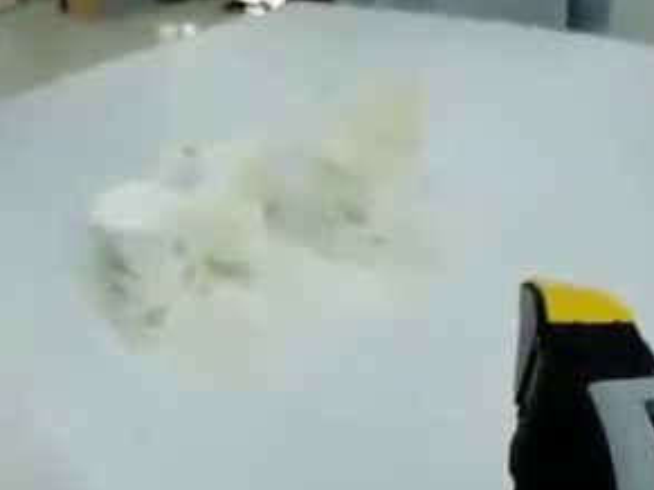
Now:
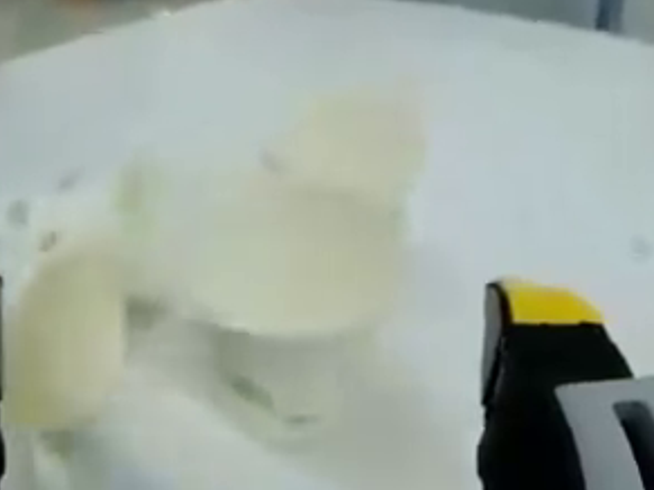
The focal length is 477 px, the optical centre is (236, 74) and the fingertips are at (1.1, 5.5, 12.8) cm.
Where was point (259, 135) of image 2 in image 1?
[283, 138]
